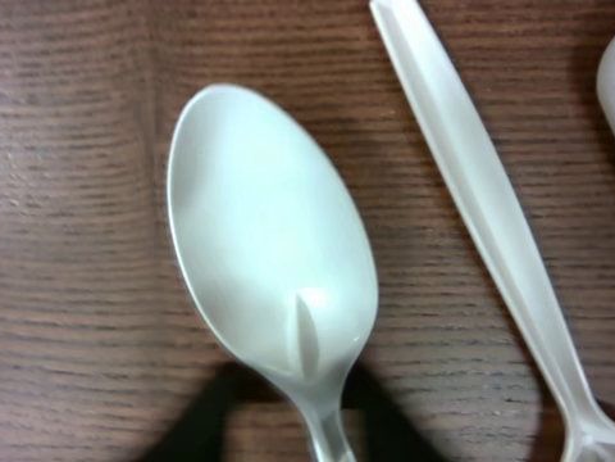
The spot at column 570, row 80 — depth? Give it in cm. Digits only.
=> 8.5
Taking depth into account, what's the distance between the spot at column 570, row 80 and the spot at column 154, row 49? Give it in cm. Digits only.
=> 8.4
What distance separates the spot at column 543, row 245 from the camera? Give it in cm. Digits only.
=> 9.2
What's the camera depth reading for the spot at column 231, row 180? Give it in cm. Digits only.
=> 8.1
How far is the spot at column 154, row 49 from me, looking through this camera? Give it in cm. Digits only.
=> 8.1
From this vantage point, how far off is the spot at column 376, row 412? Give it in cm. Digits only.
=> 6.9
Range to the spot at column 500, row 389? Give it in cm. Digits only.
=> 9.9
